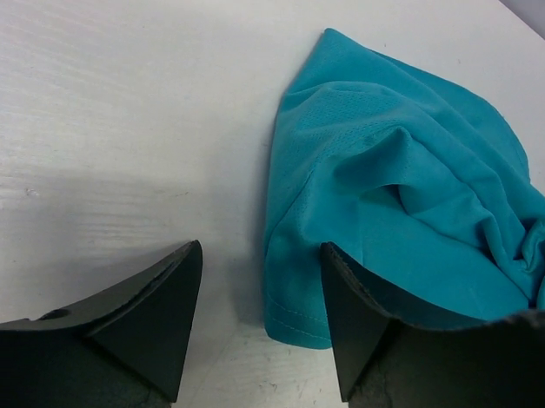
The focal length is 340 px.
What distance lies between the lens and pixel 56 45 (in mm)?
129

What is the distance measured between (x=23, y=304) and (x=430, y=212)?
0.221m

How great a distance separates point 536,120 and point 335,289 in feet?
1.316

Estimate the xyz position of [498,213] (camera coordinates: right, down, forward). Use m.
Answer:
(0.166, 0.007, 0.247)

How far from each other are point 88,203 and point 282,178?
79mm

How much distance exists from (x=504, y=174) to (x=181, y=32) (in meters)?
0.249

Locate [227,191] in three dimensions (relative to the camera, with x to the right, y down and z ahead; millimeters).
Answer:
(-22, -6, 165)

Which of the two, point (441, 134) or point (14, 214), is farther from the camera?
point (441, 134)

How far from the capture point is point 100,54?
138 millimetres

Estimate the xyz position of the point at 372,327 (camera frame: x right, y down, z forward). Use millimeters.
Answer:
(21, 26, 72)

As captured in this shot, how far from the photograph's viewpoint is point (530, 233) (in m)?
0.283

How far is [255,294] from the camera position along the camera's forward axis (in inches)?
6.65

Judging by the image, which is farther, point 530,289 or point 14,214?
point 530,289

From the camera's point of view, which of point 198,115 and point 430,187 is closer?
point 198,115

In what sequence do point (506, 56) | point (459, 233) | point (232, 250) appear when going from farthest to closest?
point (506, 56) → point (459, 233) → point (232, 250)

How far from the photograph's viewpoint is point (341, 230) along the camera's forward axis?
174mm

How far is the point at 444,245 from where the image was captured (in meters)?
0.238

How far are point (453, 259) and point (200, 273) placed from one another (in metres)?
0.183

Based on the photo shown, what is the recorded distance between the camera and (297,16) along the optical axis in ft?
0.644

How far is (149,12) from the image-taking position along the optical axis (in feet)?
0.491

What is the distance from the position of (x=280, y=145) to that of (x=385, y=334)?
11.2 cm

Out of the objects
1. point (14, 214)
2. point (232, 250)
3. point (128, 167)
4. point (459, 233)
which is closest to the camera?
point (14, 214)

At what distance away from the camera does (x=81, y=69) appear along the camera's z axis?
0.134 metres
